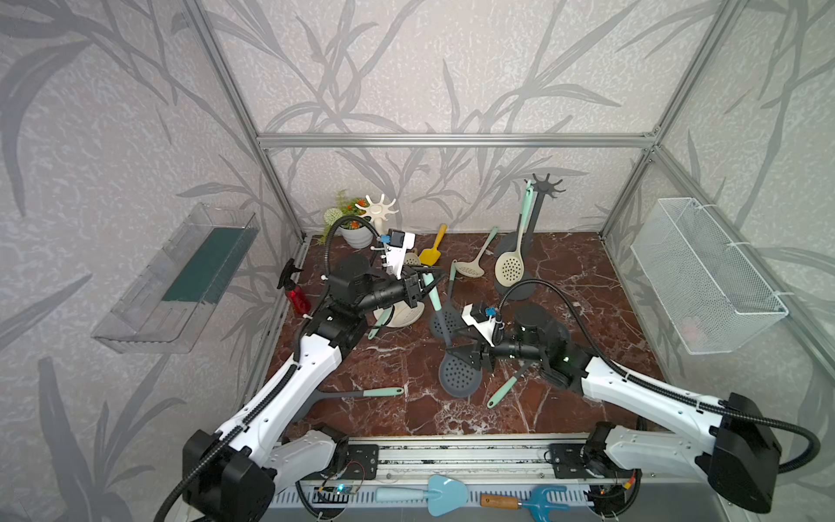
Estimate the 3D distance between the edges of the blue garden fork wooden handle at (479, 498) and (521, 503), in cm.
8.8
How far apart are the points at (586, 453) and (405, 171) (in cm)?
91.4
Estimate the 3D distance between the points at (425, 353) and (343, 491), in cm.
36.9
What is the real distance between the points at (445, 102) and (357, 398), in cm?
84.1
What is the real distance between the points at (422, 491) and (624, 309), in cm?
78.6
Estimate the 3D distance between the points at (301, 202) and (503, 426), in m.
0.972
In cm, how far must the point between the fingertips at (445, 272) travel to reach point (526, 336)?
20.1
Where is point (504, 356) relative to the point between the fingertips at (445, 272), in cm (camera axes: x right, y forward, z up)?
11.7, -2.2, -16.7
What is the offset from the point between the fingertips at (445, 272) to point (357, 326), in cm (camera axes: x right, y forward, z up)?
-15.4, -11.4, -8.9
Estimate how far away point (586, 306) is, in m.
1.027
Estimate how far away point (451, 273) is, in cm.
109.0
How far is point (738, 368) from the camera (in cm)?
72.7
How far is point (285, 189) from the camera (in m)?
1.101
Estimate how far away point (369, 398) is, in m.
0.847
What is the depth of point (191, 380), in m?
0.738
